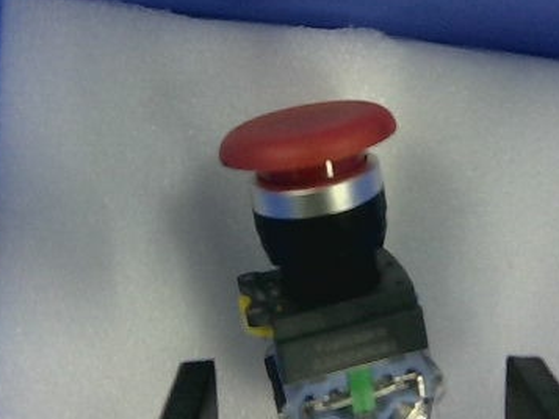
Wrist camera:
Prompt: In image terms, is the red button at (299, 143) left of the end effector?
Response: Yep

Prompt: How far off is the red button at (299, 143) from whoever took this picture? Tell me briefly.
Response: It's about 5.9 in away.

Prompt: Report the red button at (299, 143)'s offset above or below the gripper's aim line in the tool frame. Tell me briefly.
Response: 2.2 in up in the wrist view.

